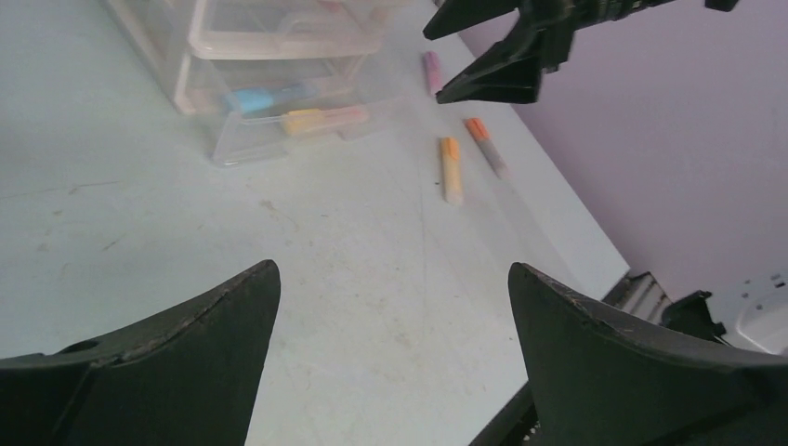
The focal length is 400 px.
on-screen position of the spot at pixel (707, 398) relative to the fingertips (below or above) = Below.
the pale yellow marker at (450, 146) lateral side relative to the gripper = Right.
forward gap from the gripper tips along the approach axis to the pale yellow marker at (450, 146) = 35.9 cm.
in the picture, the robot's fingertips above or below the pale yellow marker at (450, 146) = Below.
